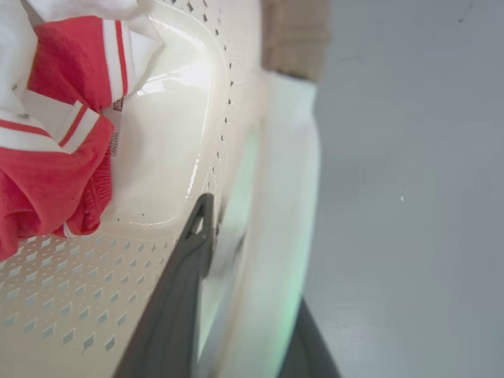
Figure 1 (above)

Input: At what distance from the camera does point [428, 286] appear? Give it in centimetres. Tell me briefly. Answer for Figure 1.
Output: Roughly 26.4 cm from the viewpoint.
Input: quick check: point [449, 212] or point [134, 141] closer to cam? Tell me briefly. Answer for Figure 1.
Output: Point [134, 141] sits closer.
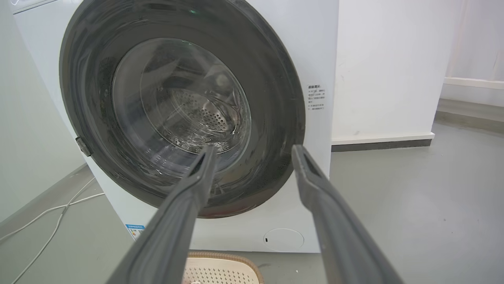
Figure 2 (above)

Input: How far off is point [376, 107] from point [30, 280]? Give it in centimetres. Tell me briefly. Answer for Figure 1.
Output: approx 28.3 cm
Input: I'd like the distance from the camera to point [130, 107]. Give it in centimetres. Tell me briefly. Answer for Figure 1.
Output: It's about 19.8 cm away.
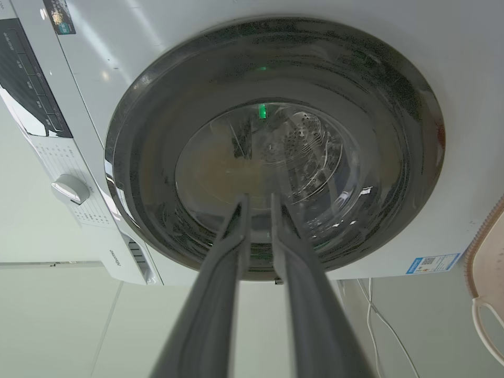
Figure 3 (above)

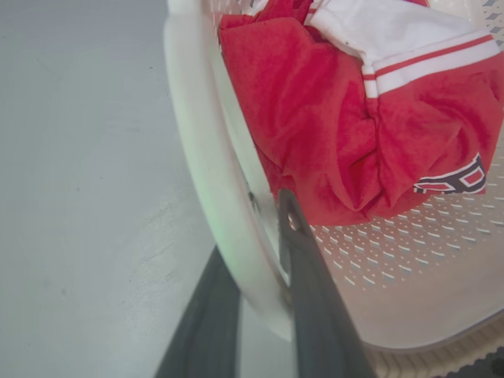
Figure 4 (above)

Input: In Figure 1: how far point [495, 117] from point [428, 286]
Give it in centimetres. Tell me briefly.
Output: Roughly 15.8 cm.
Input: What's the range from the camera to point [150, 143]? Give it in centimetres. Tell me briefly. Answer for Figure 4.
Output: It's about 23.5 cm away.
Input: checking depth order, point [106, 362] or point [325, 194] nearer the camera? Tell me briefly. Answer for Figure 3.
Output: The closer one is point [325, 194].
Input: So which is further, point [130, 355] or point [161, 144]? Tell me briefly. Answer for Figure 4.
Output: The more distant is point [130, 355].
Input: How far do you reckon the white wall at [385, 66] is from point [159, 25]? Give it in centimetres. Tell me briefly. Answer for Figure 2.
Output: approx 90.0 cm
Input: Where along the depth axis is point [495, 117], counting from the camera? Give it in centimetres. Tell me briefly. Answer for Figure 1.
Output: 21.0 cm from the camera.
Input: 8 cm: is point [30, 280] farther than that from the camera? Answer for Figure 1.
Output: yes
